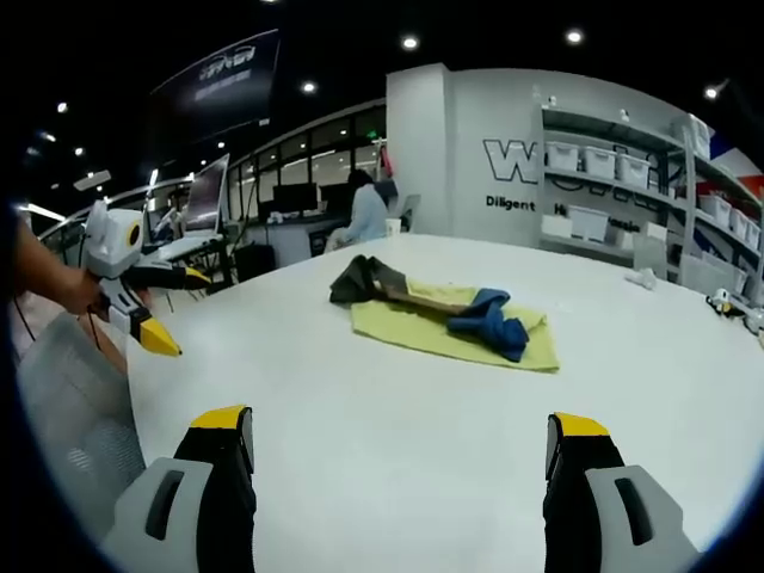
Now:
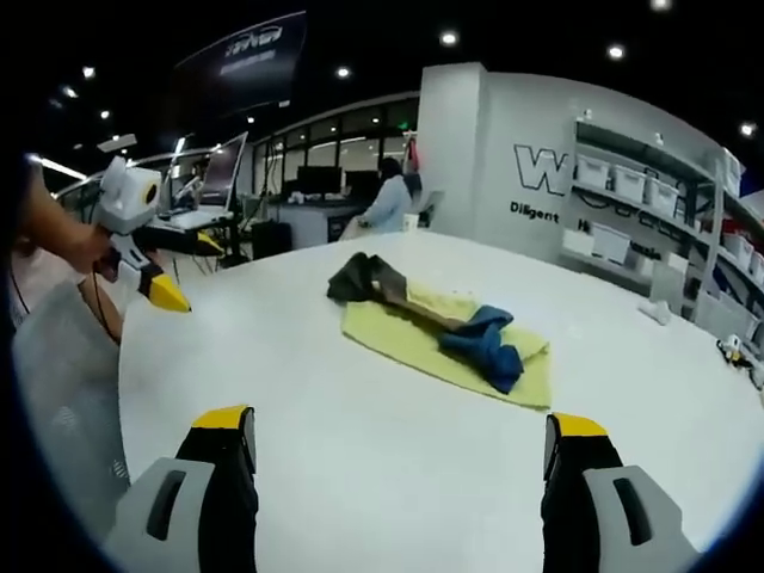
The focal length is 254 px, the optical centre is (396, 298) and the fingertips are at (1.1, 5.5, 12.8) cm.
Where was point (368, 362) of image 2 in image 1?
[381, 353]
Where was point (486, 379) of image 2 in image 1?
[496, 351]
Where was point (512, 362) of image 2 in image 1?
[517, 333]
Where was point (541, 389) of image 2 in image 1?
[547, 354]
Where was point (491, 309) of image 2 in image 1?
[489, 291]
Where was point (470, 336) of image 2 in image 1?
[475, 316]
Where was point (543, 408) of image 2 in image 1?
[553, 370]
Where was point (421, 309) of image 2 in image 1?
[424, 301]
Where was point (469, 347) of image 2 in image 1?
[476, 327]
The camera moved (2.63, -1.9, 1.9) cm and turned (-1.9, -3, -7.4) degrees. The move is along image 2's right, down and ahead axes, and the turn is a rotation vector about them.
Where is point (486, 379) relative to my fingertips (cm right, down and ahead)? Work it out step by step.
In image 1: (496, 351)
Lens distortion: too large to triangulate
Estimated depth ≈ 27.2 cm
Right of the camera ≈ 10.6 cm
Down from the camera ≈ 9.5 cm
From the fingertips = (right, down, depth) - fingertips = (10.6, 9.5, 27.2) - (1.1, 5.5, 12.8) = (9.5, 4.0, 14.4) cm
Between the fingers? no
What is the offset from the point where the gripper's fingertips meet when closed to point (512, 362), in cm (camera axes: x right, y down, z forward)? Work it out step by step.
In image 1: (517, 333)
Lens distortion: too large to triangulate
Estimated depth ≈ 25.9 cm
Right of the camera ≈ 13.2 cm
Down from the camera ≈ 7.2 cm
From the fingertips = (right, down, depth) - fingertips = (13.2, 7.2, 25.9) - (1.1, 5.5, 12.8) = (12.1, 1.7, 13.1) cm
Between the fingers? no
